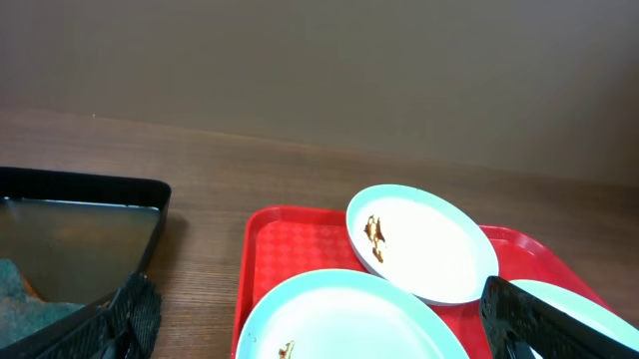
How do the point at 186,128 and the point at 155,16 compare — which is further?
the point at 186,128

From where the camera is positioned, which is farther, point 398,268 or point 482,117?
point 482,117

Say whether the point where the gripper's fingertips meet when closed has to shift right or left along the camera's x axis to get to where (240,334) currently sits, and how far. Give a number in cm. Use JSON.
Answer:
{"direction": "left", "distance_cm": 6.3}

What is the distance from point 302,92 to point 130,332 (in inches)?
20.91

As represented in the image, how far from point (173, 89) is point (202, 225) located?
0.297 metres

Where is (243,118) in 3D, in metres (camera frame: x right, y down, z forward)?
(-0.141, -0.113, 0.586)

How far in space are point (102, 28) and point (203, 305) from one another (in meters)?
0.458

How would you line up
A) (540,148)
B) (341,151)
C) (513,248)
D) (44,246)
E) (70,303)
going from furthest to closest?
(540,148) → (341,151) → (513,248) → (44,246) → (70,303)

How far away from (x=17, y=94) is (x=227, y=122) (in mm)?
329

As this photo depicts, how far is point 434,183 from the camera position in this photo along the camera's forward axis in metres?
0.587

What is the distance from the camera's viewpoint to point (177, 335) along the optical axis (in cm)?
25.0

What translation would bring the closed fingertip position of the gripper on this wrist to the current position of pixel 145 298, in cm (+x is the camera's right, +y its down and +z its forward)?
(-4.7, -0.1, -0.7)

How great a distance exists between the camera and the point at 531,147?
2.313ft

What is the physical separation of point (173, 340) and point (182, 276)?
0.064 meters

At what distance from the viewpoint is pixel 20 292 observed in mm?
221

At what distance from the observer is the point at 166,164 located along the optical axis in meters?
0.461

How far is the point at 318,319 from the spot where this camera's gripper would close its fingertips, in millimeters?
208

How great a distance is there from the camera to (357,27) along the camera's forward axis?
529 mm

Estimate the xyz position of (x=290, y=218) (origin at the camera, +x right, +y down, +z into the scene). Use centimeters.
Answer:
(-3.8, 4.7, 39.9)

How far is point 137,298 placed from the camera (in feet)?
0.277

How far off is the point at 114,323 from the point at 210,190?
36.6 centimetres

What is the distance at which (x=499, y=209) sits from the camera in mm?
549

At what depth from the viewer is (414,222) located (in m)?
0.433

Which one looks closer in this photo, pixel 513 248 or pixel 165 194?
pixel 165 194

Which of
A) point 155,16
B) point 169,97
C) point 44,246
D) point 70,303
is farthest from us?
point 169,97

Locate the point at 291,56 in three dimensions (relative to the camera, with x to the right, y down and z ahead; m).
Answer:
(-0.050, -0.208, 0.541)

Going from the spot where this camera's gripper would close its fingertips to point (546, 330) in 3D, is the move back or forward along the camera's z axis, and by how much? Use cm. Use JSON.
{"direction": "back", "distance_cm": 2.8}
